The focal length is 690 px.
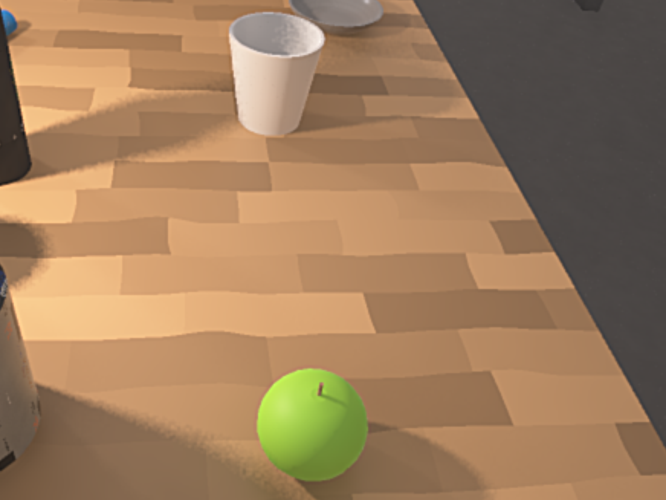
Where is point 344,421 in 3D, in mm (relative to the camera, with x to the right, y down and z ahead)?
(6, 96, 382)

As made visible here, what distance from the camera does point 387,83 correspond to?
2.580 feet

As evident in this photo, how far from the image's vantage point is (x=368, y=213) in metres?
0.611

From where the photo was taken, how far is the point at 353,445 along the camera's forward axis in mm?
385

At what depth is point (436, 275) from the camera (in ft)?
1.849

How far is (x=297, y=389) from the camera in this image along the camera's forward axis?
0.389 m

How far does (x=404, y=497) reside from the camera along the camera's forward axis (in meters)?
0.414

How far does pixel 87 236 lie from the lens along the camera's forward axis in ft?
1.766

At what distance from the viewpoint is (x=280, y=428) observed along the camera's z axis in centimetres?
37.9

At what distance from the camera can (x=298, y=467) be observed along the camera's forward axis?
38.0 centimetres
